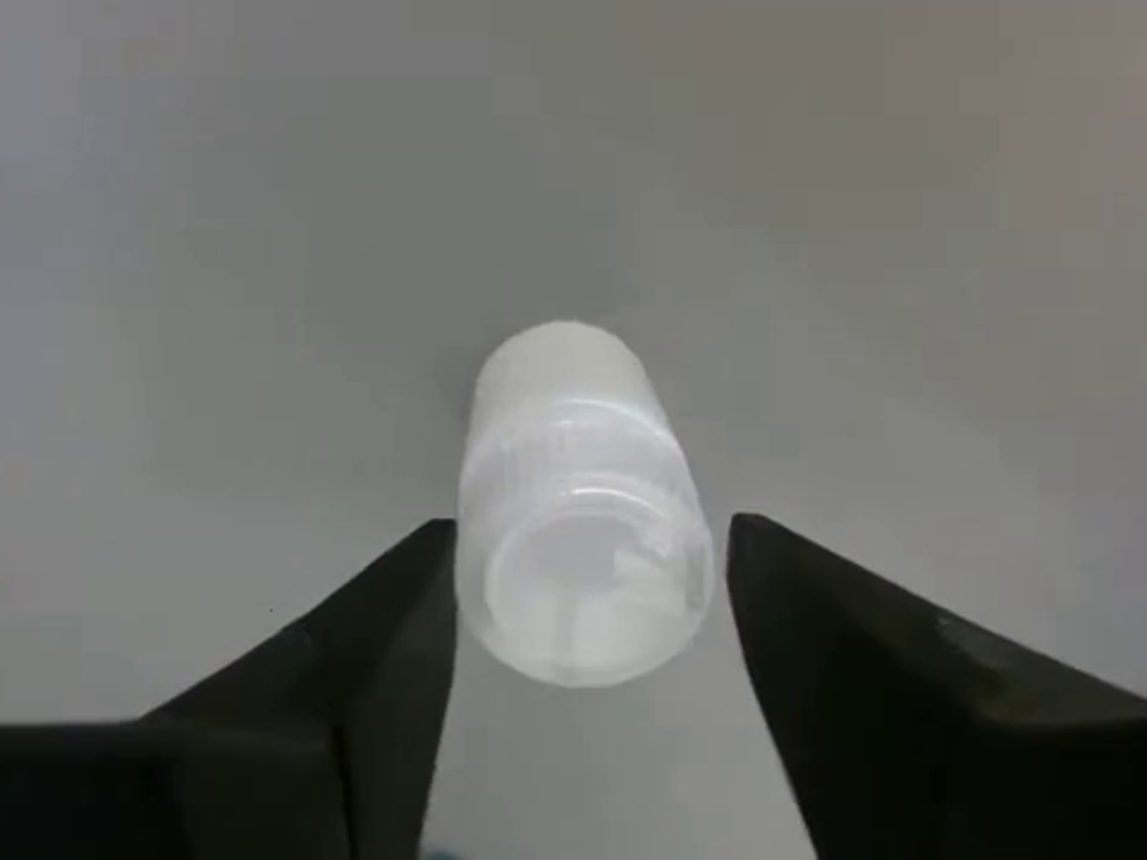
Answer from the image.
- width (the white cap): 3.1 centimetres
